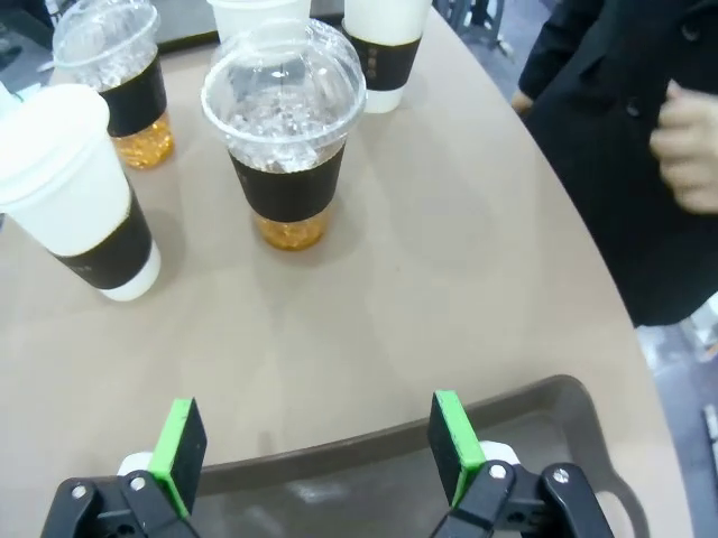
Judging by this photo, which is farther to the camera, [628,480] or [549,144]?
[549,144]

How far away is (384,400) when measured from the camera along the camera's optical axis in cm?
27.7

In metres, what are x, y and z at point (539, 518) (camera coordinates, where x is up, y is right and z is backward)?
(-0.064, 0.048, -0.088)

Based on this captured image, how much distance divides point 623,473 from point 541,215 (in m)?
0.25

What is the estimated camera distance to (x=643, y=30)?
28.6 centimetres

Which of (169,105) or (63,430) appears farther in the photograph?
(169,105)

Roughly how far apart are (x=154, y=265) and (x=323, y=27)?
0.711 ft

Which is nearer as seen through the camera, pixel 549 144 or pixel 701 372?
pixel 549 144

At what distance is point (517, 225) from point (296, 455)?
0.891ft

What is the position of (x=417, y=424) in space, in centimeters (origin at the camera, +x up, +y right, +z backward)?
(-9.4, 3.8, -25.1)

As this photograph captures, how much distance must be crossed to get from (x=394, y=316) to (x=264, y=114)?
0.18 meters

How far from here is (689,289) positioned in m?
0.38

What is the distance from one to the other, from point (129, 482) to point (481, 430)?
9.49 inches

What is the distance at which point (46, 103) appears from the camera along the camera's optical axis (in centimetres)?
16.5

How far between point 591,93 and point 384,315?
0.35 metres

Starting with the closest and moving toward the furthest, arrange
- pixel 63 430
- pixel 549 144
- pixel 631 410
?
pixel 63 430 < pixel 631 410 < pixel 549 144

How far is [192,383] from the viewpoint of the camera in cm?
26.9

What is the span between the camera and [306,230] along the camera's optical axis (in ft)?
0.98

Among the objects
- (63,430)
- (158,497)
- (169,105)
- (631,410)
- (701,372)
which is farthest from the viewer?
(701,372)

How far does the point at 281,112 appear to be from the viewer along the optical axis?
0.18 m

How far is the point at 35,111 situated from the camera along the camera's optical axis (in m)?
0.16

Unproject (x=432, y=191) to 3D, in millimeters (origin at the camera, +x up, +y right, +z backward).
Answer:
(81, 66, -363)

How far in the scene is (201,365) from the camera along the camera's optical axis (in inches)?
10.85
